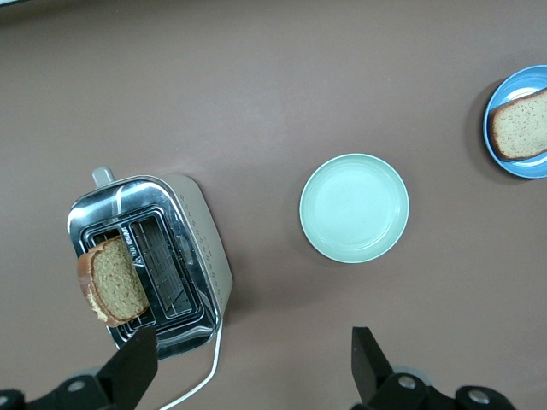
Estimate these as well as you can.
<question>Would turning the camera left reduce the error in centring the toaster?
[A] no
[B] yes</question>
<answer>B</answer>
<question>To keep the toaster in the shot while discarding one half, right or left, which half goes?
[A] left
[B] right</question>
<answer>B</answer>
